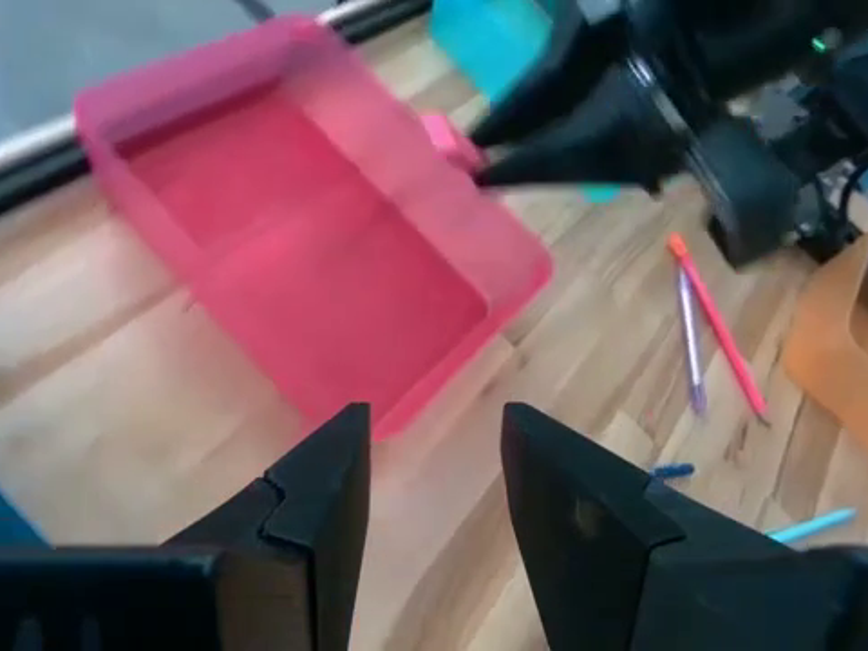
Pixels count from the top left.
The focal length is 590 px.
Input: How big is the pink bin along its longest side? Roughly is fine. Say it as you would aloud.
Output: eleven inches
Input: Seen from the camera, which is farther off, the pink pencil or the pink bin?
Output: the pink pencil
